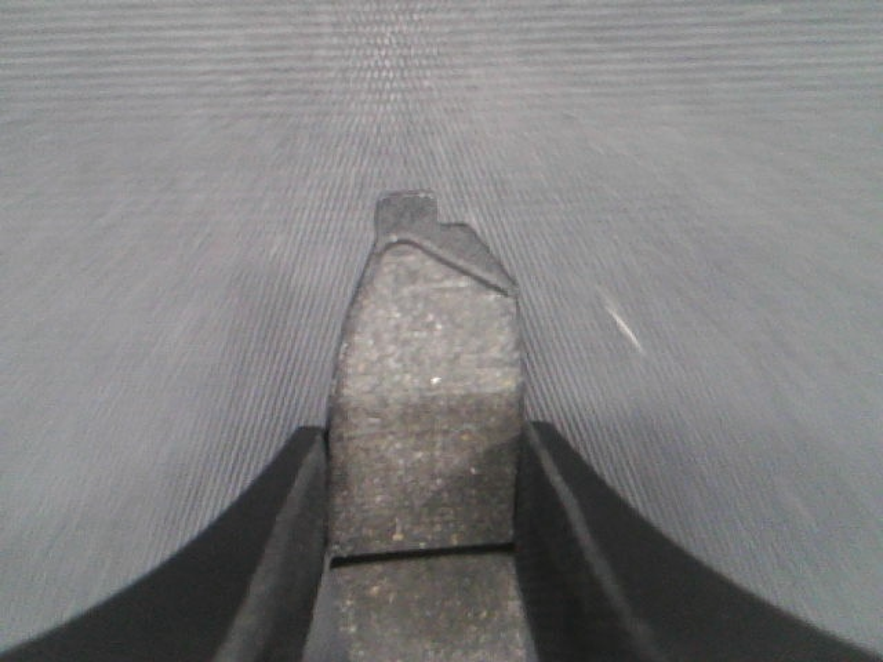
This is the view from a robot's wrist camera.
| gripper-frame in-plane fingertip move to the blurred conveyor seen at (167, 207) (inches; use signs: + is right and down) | [-2.3, -1.4] |
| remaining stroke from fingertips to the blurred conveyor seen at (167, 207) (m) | 0.052 |
